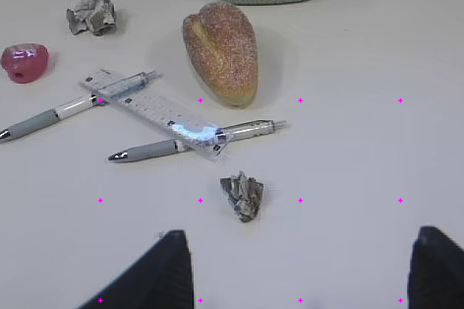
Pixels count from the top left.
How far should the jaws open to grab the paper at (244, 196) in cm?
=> 2.8 cm
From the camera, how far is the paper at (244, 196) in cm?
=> 36.0 cm
